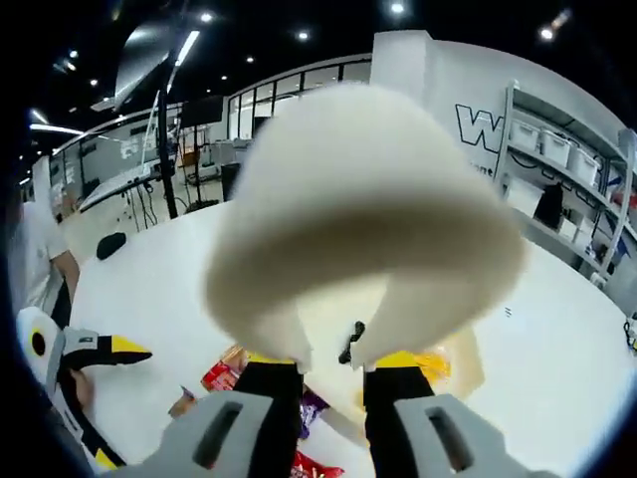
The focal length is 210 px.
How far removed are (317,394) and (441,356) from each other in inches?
5.23

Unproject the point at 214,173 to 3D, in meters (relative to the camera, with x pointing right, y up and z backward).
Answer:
(-2.194, 1.433, -3.389)

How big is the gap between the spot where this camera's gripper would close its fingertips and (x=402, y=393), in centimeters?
7.2

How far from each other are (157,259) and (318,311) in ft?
1.06

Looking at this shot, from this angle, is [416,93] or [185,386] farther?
[416,93]

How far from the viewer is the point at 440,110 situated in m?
1.78

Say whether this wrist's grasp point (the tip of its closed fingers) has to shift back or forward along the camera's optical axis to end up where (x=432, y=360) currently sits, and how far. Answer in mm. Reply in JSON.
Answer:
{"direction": "forward", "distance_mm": 48}

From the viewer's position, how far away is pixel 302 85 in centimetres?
313.5

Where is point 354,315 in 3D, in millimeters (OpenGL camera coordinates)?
(30, -80, -244)

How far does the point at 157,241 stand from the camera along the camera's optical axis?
0.35 m

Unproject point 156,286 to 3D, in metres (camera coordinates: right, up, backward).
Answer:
(-0.274, -0.059, -0.246)

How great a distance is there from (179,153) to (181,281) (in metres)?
4.66

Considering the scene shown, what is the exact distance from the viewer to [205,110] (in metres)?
1.65

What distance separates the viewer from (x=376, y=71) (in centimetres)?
179.3

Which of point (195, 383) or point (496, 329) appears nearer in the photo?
point (195, 383)

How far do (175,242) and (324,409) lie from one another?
1.357ft

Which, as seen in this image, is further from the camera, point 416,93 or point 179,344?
point 416,93

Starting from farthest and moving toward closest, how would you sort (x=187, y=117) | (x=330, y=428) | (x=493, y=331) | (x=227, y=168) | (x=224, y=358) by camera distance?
(x=227, y=168) → (x=187, y=117) → (x=493, y=331) → (x=224, y=358) → (x=330, y=428)

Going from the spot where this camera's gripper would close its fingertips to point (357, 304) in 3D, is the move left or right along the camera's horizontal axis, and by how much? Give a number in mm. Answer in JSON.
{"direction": "right", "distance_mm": 24}

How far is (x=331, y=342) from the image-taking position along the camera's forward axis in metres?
0.21

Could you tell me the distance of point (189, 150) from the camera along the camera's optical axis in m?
3.27

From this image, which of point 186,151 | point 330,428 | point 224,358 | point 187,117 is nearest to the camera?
point 330,428

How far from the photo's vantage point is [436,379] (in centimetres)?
16.2

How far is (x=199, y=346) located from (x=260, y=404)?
192 mm

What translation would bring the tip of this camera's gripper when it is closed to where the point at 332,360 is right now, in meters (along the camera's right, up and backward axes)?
(-0.008, -0.055, -0.059)

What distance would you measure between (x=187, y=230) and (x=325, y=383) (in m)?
0.43

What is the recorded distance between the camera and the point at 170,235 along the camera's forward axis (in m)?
0.38
